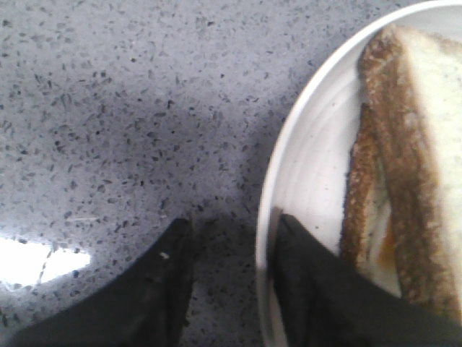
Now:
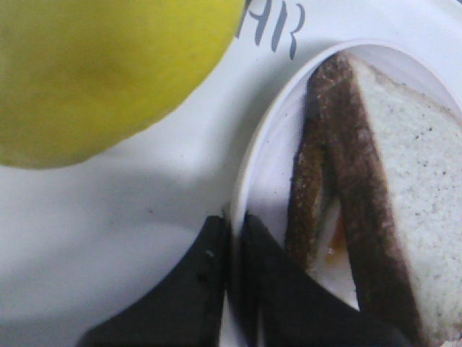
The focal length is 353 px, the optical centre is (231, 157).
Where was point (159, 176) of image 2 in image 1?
out of view
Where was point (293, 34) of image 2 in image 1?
out of view
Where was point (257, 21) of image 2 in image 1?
out of view
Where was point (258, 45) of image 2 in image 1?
out of view
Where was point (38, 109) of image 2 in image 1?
out of view
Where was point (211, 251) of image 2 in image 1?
on the gripper
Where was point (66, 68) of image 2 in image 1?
out of view
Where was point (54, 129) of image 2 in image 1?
out of view
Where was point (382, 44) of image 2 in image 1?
out of view
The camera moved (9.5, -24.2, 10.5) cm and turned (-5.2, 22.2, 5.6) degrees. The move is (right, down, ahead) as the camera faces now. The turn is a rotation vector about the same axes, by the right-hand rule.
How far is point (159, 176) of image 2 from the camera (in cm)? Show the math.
Same point in image 1: out of view, so can't triangulate
Estimated depth ≈ 13.2 cm
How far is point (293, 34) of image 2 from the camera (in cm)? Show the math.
Same point in image 1: out of view, so can't triangulate
Estimated depth ≈ 18.3 cm
